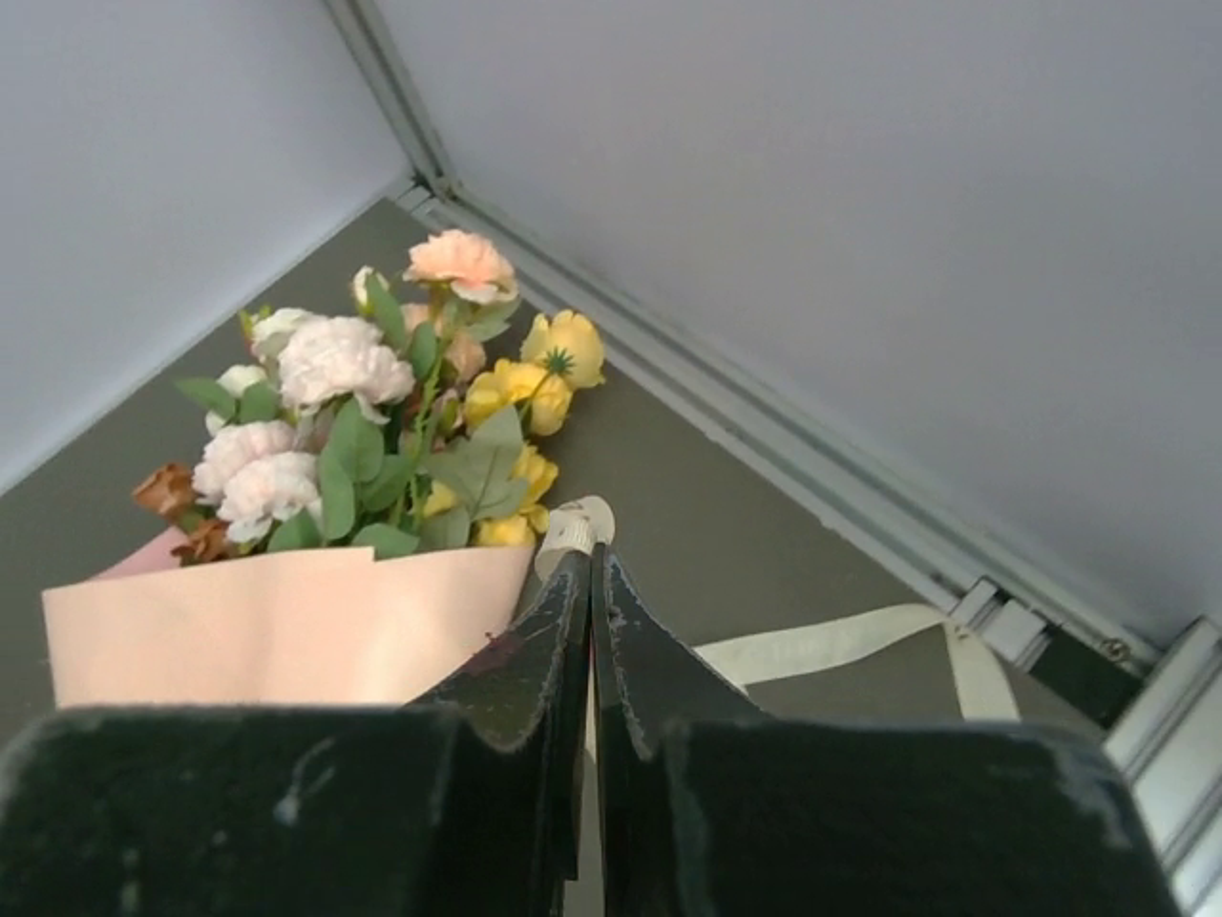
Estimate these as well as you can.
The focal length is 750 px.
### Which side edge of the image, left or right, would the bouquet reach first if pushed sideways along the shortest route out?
left

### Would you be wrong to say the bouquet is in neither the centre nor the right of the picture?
no

